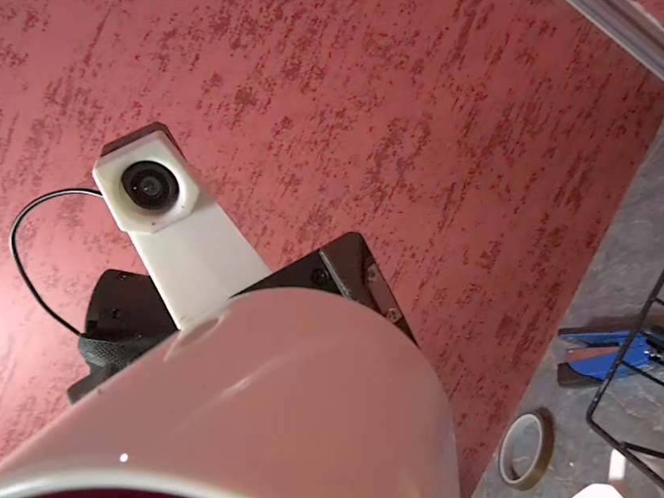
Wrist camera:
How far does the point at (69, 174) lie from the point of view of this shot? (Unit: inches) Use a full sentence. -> Measured from the camera, the point at (69, 174) is 27.5 in away.
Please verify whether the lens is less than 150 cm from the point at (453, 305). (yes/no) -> yes
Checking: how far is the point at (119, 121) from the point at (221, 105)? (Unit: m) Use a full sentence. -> From the point at (119, 121) to the point at (221, 105) it is 0.113 m.
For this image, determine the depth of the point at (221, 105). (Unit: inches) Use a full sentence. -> The camera is separated from the point at (221, 105) by 27.4 in.
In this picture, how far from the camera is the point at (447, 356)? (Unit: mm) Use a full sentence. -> The point at (447, 356) has a depth from the camera of 745 mm.
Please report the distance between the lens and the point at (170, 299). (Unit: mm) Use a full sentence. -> The distance between the lens and the point at (170, 299) is 269 mm.
